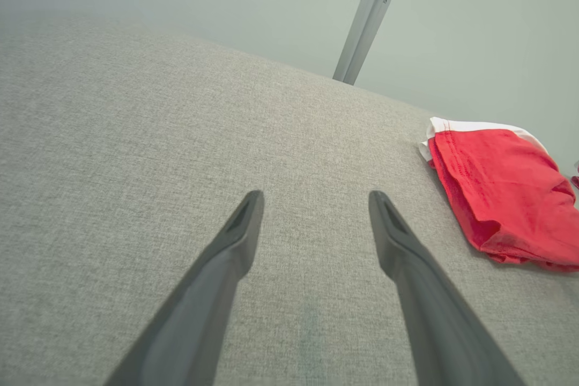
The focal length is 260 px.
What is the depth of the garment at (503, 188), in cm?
24.4
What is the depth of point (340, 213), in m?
0.199
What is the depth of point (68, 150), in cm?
16.5
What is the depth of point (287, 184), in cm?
20.3
